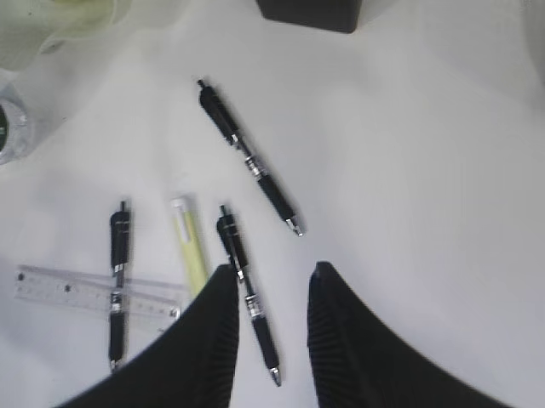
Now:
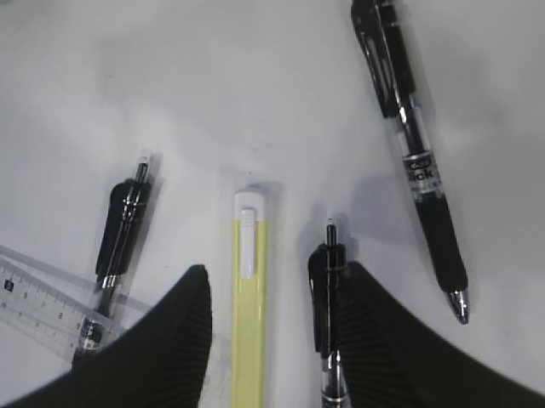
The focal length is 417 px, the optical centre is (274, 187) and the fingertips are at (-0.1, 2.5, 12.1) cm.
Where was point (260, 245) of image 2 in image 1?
[188, 223]
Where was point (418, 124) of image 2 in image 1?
[245, 144]
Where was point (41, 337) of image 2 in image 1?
[90, 311]
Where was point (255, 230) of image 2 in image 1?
[183, 217]
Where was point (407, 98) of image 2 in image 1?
[235, 132]
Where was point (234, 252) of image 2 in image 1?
[176, 230]
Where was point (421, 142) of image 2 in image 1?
[249, 152]
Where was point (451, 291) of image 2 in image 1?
[285, 220]
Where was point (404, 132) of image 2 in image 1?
[239, 149]
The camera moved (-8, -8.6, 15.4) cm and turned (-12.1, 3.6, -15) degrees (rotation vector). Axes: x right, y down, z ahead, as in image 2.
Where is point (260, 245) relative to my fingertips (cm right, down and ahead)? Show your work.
Match in image 1: (188, 223)
Lens distortion: small
With the camera's turn undone = (188, 223) rotated by (12.1, -3.6, 15) degrees = (165, 108)
Shift in y = 108 - 245 = -137 px
Pixels from centre = 108 - 187 = -79 px
Depth = (focal length · move down - pixels from centre · move ahead) / shift = (417 · (-8.6) - (-79) · 15.4) / (-137) = (-3586.2 - (-1216.6)) / (-137) = -2369.6 / (-137) = 17.3 cm
Right of the camera = (x - centre x) · depth / focal length = (260 - 274) · 17.3 / 417 = -0.6 cm
Down from the camera = (y - centre y) · depth / focal length = (245 - 187) · 17.3 / 417 = 2.4 cm
From the fingertips = (right, down, depth) - fingertips = (-0.6, 2.4, 17.3) - (-0.1, 2.5, 12.1) = (-0.5, -0.1, 5.2) cm
Between the fingers? no
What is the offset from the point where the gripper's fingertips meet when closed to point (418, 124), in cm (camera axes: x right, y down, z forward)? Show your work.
Match in image 1: (245, 144)
Lens distortion: small
With the camera's turn undone = (245, 144) rotated by (12.1, -3.6, 15) degrees = (241, 42)
Shift in x = 241 - 418 = -177 px
Pixels from centre = 241 - 274 = -33 px
Depth = (focal length · move right - pixels from centre · move ahead) / shift = (417 · (-8) - (-33) · 15.4) / (-177) = (-3336 - (-508.2)) / (-177) = -2827.8 / (-177) = 16.0 cm
Right of the camera = (x - centre x) · depth / focal length = (418 - 274) · 16.0 / 417 = 5.5 cm
Down from the camera = (y - centre y) · depth / focal length = (124 - 187) · 16.0 / 417 = -2.4 cm
From the fingertips = (right, down, depth) - fingertips = (5.5, -2.4, 16.0) - (-0.1, 2.5, 12.1) = (5.6, -4.9, 3.9) cm
Between the fingers? no
